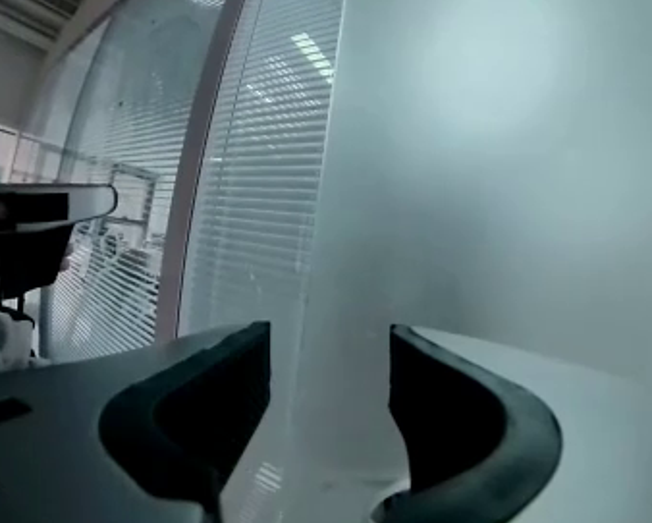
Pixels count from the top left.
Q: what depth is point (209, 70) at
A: 60.5 centimetres
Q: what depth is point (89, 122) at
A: 98.7 centimetres
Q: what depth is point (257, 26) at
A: 56.2 centimetres
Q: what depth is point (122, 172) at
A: 78.9 centimetres
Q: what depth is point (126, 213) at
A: 76.6 centimetres
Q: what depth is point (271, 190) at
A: 55.0 centimetres
